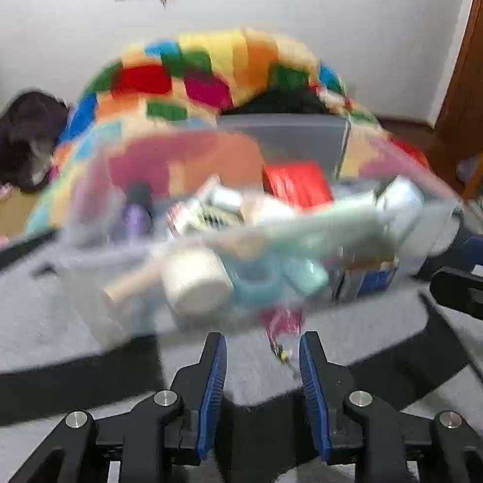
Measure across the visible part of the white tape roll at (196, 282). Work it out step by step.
True size ≈ 3.6 cm
Edge pixels: (165, 297), (225, 268)
Apparent size = √((225 - 165)² + (297 - 268)²) = 67 px
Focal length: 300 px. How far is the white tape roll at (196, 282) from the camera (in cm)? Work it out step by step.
Depth = focal length · true size / apparent size = 300 · 3.6 / 67 = 16.1 cm
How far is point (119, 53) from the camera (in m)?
1.151
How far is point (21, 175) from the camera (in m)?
0.639
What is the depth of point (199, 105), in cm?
66.0
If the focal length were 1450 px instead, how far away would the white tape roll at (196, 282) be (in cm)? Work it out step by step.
Depth = focal length · true size / apparent size = 1450 · 3.6 / 67 = 77.9 cm
